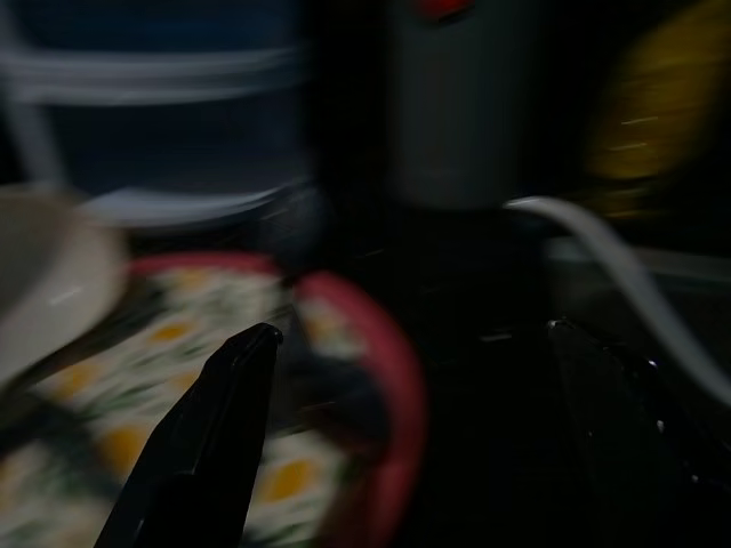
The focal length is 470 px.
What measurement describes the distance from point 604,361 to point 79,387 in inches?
7.90

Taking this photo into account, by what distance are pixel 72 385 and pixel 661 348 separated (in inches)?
14.50

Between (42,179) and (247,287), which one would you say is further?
(42,179)

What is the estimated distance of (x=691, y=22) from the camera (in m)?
0.31

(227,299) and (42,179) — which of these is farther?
(42,179)

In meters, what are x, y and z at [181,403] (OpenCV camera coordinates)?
(-0.032, 0.022, 0.078)

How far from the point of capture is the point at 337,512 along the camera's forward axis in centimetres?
14.6

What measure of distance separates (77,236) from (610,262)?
1.159ft

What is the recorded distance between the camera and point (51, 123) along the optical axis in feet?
1.08

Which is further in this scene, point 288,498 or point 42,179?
point 42,179

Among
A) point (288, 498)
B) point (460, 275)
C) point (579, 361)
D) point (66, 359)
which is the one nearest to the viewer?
point (579, 361)

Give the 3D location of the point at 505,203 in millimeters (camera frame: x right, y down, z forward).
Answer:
(107, -54, 367)

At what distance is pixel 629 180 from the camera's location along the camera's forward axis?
0.37 meters

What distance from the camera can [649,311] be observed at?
32.8cm

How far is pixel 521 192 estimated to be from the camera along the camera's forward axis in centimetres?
37.5

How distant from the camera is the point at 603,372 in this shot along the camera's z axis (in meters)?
0.08

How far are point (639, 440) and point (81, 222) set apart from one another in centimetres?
27.2

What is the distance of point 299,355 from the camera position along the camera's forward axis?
0.20 metres

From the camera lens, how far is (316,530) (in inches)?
5.53

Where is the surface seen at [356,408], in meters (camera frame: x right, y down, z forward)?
(-0.005, 0.053, 0.180)

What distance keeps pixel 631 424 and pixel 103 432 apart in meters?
0.18

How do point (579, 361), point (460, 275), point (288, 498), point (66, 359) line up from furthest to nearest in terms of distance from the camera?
point (460, 275) > point (66, 359) > point (288, 498) > point (579, 361)
